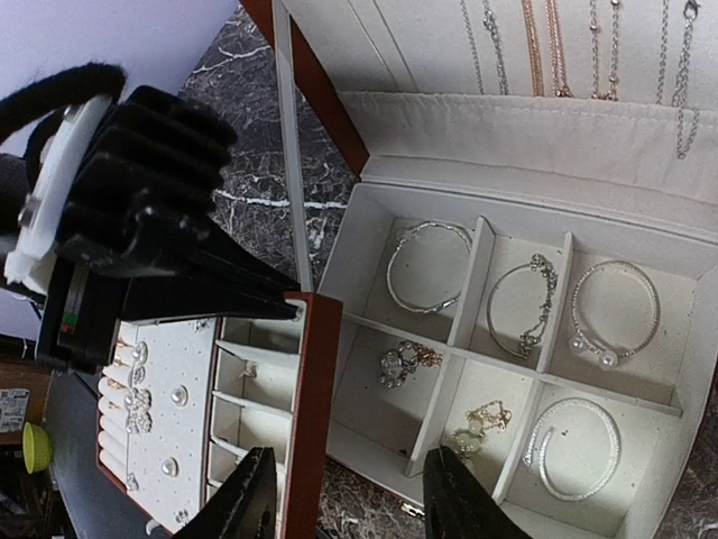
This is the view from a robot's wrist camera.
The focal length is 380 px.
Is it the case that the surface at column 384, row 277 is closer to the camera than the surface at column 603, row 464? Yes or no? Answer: no
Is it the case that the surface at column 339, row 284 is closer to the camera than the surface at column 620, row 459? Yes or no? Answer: no
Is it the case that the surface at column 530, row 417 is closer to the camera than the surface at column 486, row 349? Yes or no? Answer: yes
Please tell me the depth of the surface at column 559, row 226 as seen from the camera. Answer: It's roughly 18.6 cm from the lens.
